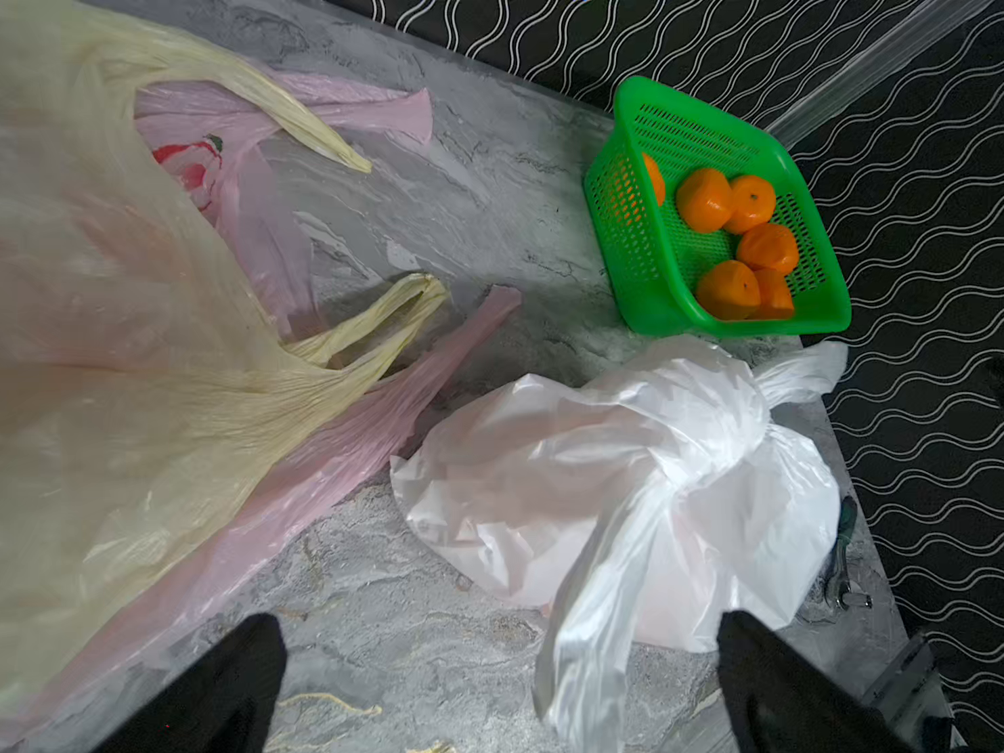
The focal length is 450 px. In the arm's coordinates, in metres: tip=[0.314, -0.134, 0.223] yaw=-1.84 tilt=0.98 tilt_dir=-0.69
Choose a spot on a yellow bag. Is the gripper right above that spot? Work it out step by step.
Yellow bag: at (89, 396)
Where the gripper would land: (317, 607)
Error right in the image ≈ -0.118 m
Error up in the image ≈ 0.084 m
Image right, in the arm's axes = (cos(yaw), sin(yaw)) = (cos(-1.84), sin(-1.84)) = (-0.266, -0.964)
Image up, in the arm's axes = (-sin(yaw), cos(yaw)) = (0.964, -0.266)
Move = error right × image right + error up × image up = -0.118 × (-0.266, -0.964) + 0.084 × (0.964, -0.266) = (0.112, 0.091) m
New position = tip + move = (0.314, -0.134) + (0.112, 0.091) = (0.426, -0.043) m
Distance to move = √(0.112² + 0.091²) = 0.144 m
Lined up (within 0.02 m)? 0.144 ≥ 0.02, so no
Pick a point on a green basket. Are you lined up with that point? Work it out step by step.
Green basket: at (658, 255)
Where the gripper would land: (317, 607)
Error right in the image ≈ 0.234 m
Error up in the image ≈ 0.267 m
Image right, in the arm's axes = (cos(yaw), sin(yaw)) = (cos(-1.84), sin(-1.84)) = (-0.266, -0.964)
Image up, in the arm's axes = (-sin(yaw), cos(yaw)) = (0.964, -0.266)
Move = error right × image right + error up × image up = 0.234 × (-0.266, -0.964) + 0.267 × (0.964, -0.266) = (0.195, -0.297) m
New position = tip + move = (0.314, -0.134) + (0.195, -0.297) = (0.509, -0.431) m
Distance to move = √(0.195² + (-0.297)²) = 0.355 m
Lined up (within 0.02 m)? 0.355 ≥ 0.02, so no
